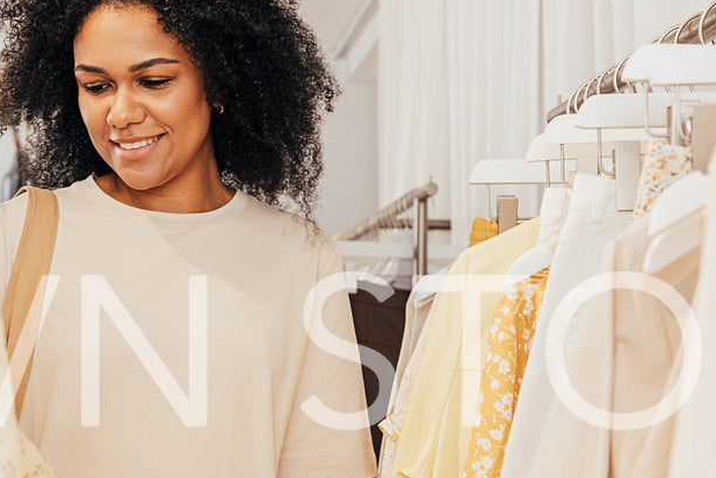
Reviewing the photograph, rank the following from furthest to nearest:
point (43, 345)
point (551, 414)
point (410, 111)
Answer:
point (410, 111) > point (43, 345) > point (551, 414)

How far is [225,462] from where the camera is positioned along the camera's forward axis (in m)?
1.53

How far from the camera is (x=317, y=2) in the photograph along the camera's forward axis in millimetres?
5593

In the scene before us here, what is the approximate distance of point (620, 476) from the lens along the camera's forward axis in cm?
114

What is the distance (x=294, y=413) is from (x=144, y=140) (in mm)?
421

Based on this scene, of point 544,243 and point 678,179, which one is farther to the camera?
point 544,243

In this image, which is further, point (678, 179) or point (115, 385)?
point (115, 385)

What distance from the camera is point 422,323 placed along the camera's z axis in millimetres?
2310

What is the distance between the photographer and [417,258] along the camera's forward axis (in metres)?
2.72

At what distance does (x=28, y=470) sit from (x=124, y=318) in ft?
1.18

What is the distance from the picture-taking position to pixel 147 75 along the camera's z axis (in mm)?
1558

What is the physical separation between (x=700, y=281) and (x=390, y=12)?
4174 millimetres

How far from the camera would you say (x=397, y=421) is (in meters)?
1.89

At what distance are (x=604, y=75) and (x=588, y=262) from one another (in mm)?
427

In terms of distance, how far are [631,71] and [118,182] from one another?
0.73 meters

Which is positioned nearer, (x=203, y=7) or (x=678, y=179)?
(x=678, y=179)

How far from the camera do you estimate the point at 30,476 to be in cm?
120

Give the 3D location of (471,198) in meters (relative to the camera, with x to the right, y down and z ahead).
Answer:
(0.35, -0.12, 3.75)

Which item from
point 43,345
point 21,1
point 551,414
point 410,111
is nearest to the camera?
point 551,414

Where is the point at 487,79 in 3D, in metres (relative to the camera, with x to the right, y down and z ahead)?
(0.38, -0.47, 3.65)

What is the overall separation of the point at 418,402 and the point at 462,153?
2205mm

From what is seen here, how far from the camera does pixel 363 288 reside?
8.59ft

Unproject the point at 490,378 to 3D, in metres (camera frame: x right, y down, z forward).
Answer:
(0.16, 0.17, 1.45)
